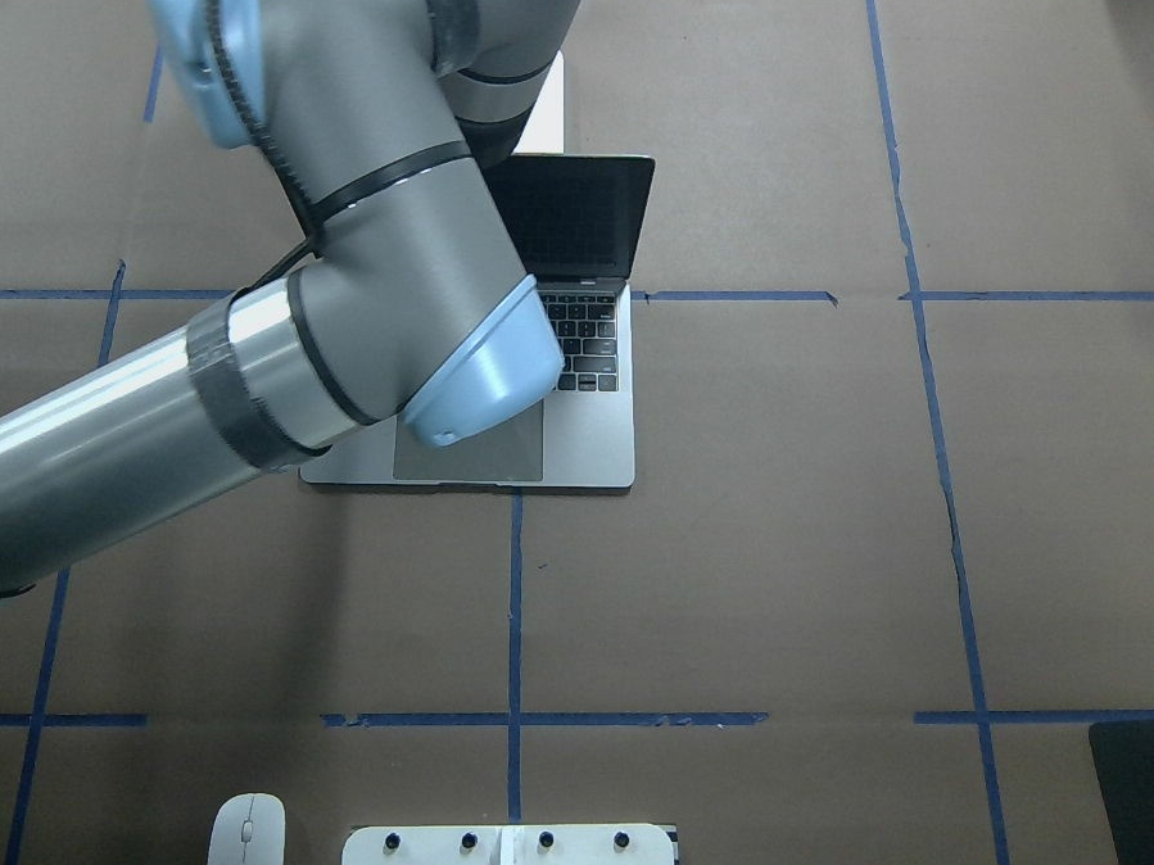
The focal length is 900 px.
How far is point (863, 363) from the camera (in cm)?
87.7
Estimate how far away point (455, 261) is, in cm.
35.5
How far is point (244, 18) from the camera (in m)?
0.325
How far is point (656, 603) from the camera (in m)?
0.792
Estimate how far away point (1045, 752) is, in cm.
75.5
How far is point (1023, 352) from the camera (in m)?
0.879
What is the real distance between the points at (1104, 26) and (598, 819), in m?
1.018
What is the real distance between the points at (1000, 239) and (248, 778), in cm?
88.1
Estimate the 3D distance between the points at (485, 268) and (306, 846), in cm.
56.7
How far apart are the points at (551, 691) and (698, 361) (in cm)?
34.0
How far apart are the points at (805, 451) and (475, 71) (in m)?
0.541
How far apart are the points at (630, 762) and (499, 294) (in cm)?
52.1
